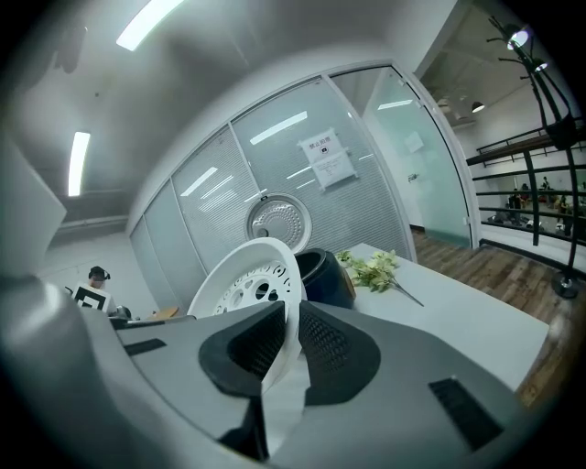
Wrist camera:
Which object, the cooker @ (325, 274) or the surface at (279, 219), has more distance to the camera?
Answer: the surface at (279, 219)
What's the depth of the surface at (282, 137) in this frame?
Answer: 44.5 inches
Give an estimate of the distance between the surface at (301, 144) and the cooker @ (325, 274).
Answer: 47.2 inches
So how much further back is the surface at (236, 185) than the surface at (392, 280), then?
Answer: 34.9 inches
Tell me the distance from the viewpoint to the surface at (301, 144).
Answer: 43.4 inches
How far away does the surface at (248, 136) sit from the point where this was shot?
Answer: 46.7 inches
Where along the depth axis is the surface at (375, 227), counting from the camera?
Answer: 43.8 inches
